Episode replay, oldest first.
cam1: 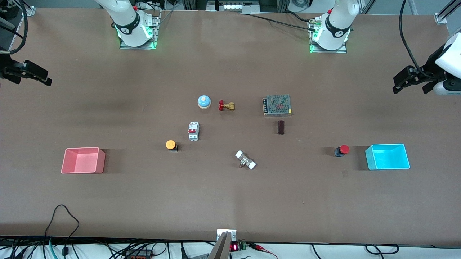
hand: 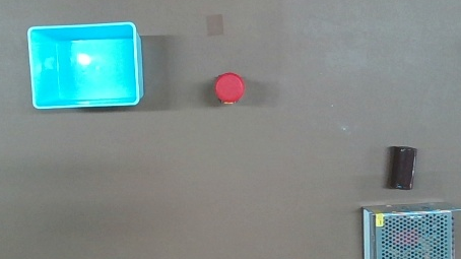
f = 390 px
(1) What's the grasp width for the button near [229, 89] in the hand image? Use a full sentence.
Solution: Edge to edge, the button near [229, 89] in the hand image spans 41 mm.
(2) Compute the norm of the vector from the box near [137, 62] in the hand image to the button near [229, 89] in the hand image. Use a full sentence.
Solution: The real-world distance between the box near [137, 62] in the hand image and the button near [229, 89] in the hand image is approximately 125 mm.
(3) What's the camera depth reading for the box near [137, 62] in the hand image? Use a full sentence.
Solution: Looking through the camera, the box near [137, 62] in the hand image is about 517 mm away.
